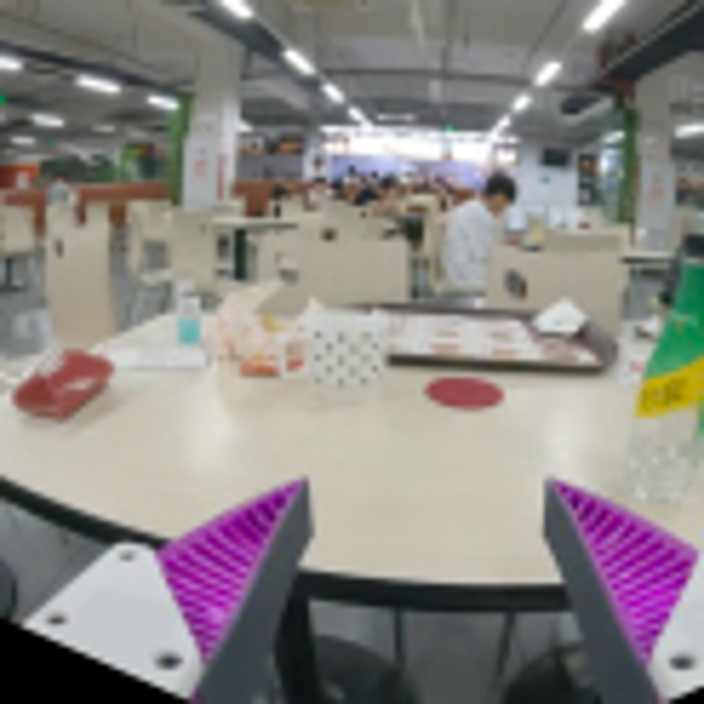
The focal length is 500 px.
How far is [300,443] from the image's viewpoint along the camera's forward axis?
0.43 metres

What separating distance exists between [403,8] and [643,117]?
142.63 inches

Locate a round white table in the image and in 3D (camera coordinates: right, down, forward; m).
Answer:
(392, 483), at (0.028, 0.100, 0.371)

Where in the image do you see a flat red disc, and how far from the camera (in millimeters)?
[472, 392], 549 millimeters

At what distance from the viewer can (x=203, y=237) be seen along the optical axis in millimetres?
2557

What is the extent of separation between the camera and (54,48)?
15.719 feet

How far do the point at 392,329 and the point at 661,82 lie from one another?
706.7 centimetres

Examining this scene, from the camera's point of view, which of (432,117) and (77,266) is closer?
(77,266)

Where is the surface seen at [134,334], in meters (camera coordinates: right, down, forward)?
(-0.333, -0.019, 0.709)

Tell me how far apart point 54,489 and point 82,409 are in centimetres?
15.3

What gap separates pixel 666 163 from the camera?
553.2 centimetres

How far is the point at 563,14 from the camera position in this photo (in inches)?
161.79

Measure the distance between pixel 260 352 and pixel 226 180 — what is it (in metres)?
6.67

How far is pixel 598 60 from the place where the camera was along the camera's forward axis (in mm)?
5260

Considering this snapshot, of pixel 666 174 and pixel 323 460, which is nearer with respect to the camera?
pixel 323 460

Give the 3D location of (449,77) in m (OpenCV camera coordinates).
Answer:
(1.285, -3.901, 6.265)

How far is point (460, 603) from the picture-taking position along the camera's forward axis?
0.27 m

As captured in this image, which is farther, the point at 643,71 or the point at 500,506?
the point at 643,71

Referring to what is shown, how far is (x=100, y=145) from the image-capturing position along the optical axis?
7.01 m
